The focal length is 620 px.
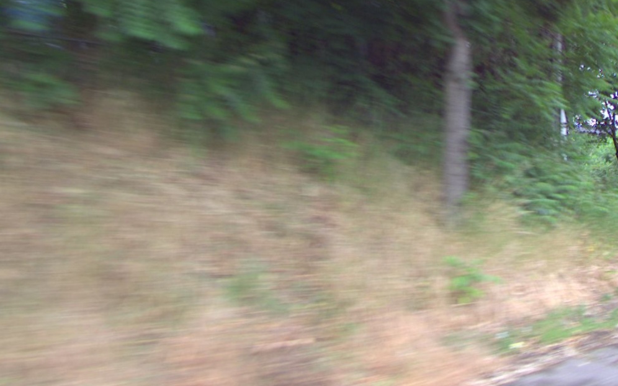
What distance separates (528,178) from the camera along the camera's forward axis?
26.8ft

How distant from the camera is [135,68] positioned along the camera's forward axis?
22.5 feet

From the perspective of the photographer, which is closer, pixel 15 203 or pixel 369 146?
pixel 15 203

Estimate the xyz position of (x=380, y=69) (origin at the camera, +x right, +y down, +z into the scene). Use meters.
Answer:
(1.26, -2.07, 10.64)

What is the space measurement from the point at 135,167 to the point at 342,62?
3.64 meters

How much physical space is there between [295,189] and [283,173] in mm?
242

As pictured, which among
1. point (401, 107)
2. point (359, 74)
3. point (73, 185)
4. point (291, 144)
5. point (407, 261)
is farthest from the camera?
point (401, 107)

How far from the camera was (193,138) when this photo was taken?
6387 mm

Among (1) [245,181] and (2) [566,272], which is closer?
(1) [245,181]

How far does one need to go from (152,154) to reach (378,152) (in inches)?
111

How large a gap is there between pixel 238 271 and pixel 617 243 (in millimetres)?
6518

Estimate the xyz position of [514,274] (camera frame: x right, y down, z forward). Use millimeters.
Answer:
(2322, 884, 6760)

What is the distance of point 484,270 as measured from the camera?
6060 millimetres

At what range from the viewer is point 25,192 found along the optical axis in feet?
16.2

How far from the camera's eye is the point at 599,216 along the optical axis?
31.1 ft

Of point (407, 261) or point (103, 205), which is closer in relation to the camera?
point (103, 205)

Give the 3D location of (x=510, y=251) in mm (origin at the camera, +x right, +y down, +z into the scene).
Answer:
(2194, 608, 6519)

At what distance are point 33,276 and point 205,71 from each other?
3199 millimetres

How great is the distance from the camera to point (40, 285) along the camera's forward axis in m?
4.12

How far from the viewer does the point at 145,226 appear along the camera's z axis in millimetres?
5145

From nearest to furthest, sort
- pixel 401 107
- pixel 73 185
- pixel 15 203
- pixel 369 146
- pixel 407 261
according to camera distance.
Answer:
pixel 15 203 → pixel 73 185 → pixel 407 261 → pixel 369 146 → pixel 401 107

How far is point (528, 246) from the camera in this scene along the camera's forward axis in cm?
677

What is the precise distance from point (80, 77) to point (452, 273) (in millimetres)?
4253
